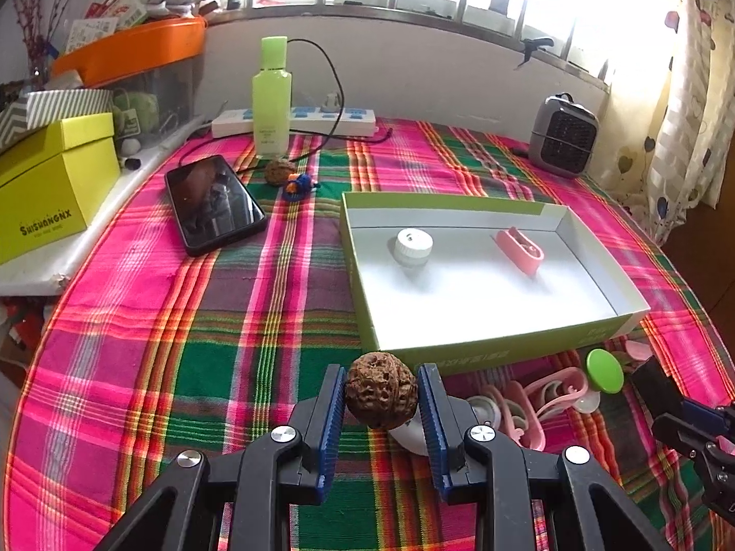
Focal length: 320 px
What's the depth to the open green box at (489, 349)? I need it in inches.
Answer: 6.5
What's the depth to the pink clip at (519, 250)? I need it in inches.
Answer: 9.9
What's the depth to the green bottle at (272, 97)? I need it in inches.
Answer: 11.6
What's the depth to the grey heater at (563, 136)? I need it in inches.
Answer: 16.2
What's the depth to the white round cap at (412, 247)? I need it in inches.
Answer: 8.9
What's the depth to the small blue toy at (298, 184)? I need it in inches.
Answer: 11.0
